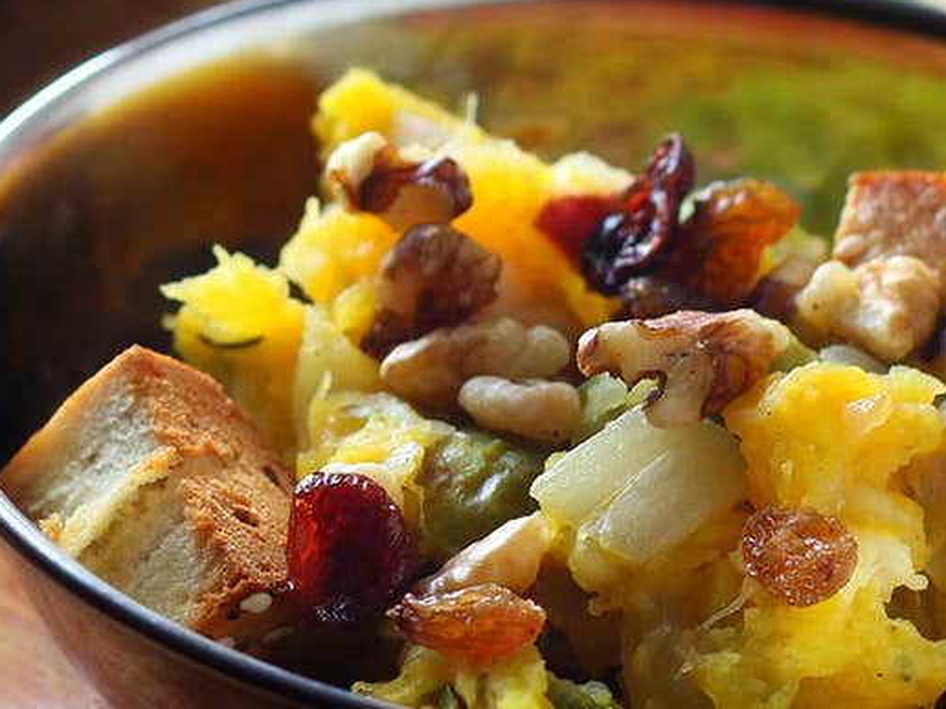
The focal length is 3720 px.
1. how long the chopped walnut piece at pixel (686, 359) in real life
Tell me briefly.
About 1.6 cm, I think.
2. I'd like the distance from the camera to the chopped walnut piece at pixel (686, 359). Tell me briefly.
Close to 28.4 cm.
